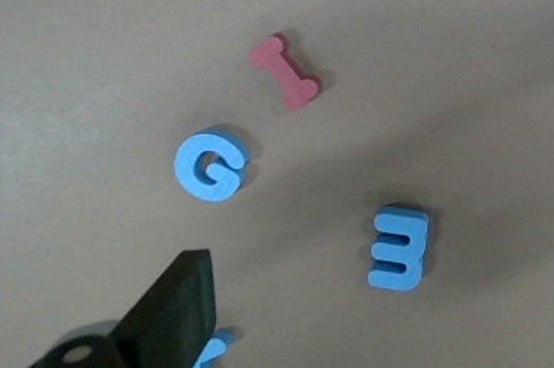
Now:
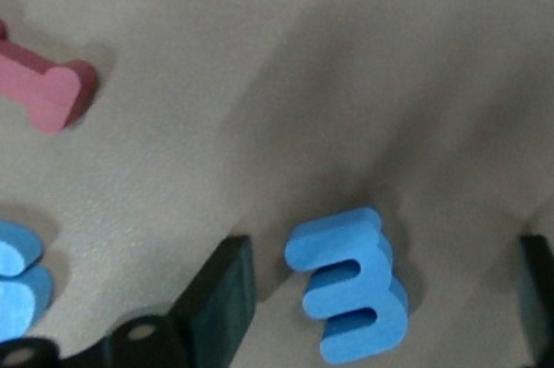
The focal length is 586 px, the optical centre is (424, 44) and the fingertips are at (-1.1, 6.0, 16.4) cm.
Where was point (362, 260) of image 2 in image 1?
[412, 238]
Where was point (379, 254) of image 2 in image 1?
[423, 239]
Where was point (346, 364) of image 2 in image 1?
[375, 288]
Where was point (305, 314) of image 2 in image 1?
[369, 253]
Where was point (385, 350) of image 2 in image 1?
[403, 290]
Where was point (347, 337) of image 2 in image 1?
[386, 274]
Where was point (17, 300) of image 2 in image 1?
[230, 182]
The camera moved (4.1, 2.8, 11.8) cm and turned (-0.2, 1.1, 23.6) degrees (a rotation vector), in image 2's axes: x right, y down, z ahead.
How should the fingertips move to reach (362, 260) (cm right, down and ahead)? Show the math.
In image 1: (412, 238)
Lens distortion: small
With the camera's turn undone = (412, 238) rotated by (0.2, -1.1, -23.6) degrees = (479, 227)
Parallax in x = 479 - 362 = 117 px
Pixels from centre = 479 - 424 = 55 px
Depth = (focal length · move right - pixels from centre · move ahead) / parallax = (586 · 4.1 - 55 · 11.8) / 117 = (2402.6 - 649) / 117 = 1753.6 / 117 = 15.0 cm
Right of the camera = (x - centre x) · depth / focal length = (362 - 424) · 15.0 / 586 = -1.6 cm
Down from the camera = (y - centre y) · depth / focal length = (260 - 44) · 15.0 / 586 = 5.5 cm
Offset = (right, down, depth) - fingertips = (-1.6, 5.5, 15.0) - (-1.1, 6.0, 16.4) = (-0.5, -0.5, -1.4) cm
Would the fingertips close on that exact spot? yes
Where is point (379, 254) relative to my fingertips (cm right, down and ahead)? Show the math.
In image 1: (423, 239)
Lens distortion: small
With the camera's turn undone = (423, 239) rotated by (0.2, -1.1, -23.6) degrees = (490, 223)
Parallax in x = 490 - 379 = 111 px
Pixels from centre = 490 - 424 = 66 px
Depth = (focal length · move right - pixels from centre · move ahead) / parallax = (586 · 4.1 - 66 · 11.8) / 111 = (2402.6 - 778.8) / 111 = 1623.8 / 111 = 14.6 cm
Right of the camera = (x - centre x) · depth / focal length = (379 - 424) · 14.6 / 586 = -1.1 cm
Down from the camera = (y - centre y) · depth / focal length = (254 - 44) · 14.6 / 586 = 5.2 cm
Offset = (right, down, depth) - fingertips = (-1.1, 5.2, 14.6) - (-1.1, 6.0, 16.4) = (0.0, -0.8, -1.8) cm
Would the fingertips close on that exact spot? yes
